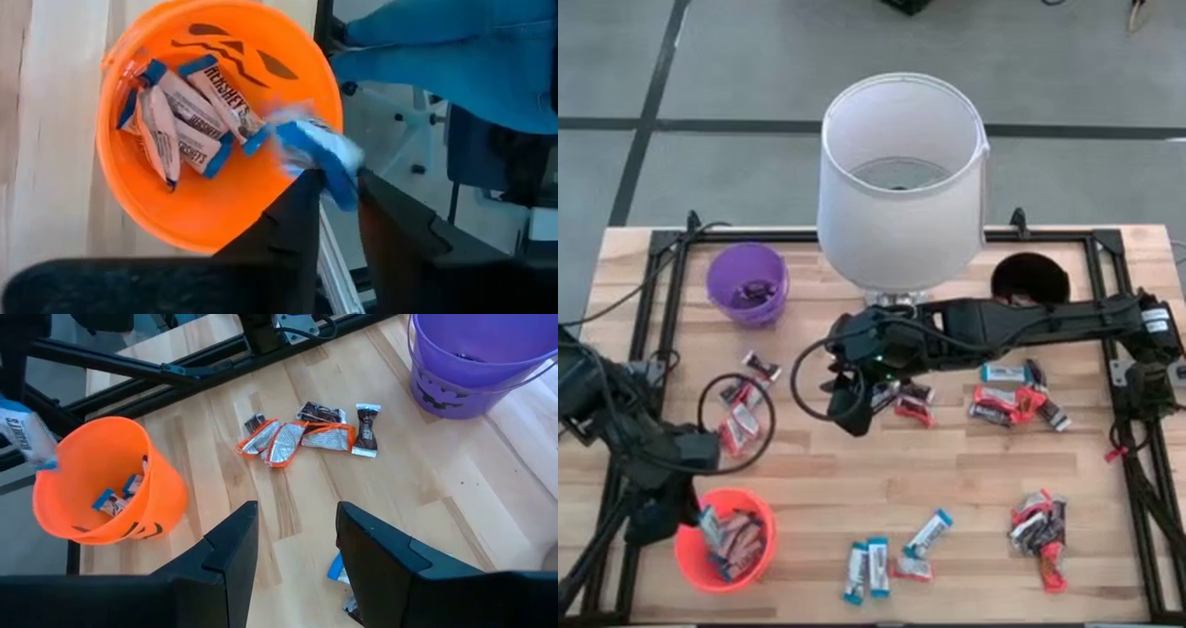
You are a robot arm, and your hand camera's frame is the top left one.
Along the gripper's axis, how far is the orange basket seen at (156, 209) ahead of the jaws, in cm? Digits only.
6.6
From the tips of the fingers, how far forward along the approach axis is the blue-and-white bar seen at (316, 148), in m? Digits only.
0.008
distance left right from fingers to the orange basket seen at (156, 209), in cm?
left: 9.5
